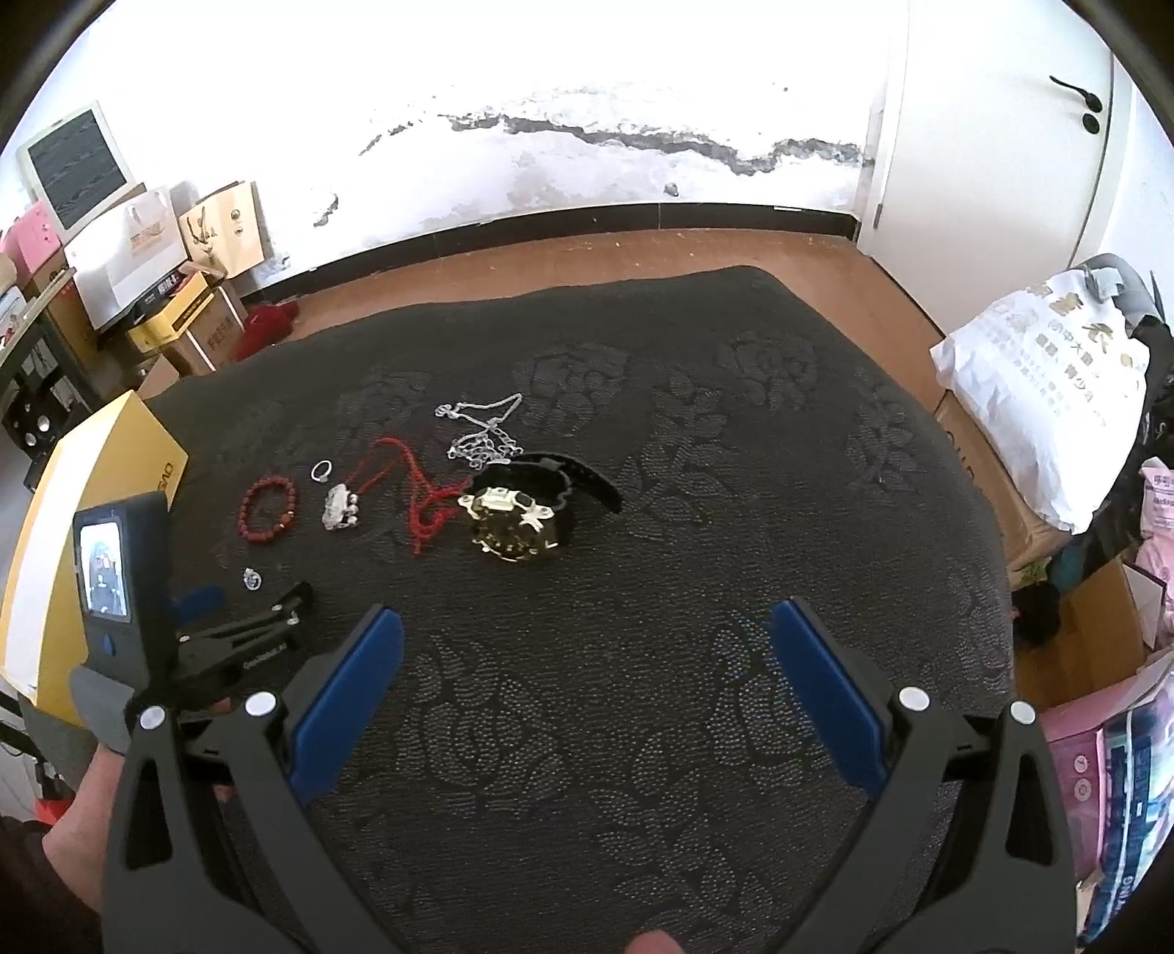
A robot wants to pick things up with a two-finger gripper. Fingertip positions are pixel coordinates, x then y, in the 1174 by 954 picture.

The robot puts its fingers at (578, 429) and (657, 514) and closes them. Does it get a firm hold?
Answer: No

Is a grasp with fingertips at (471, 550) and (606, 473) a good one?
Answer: Yes

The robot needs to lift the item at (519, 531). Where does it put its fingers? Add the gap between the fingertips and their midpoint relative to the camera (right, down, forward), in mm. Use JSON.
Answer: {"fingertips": [[497, 456], [576, 553]], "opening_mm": 84, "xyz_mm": [-33, 12, 258]}

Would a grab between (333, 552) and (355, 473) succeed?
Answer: Yes

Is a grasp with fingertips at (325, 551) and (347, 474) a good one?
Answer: Yes

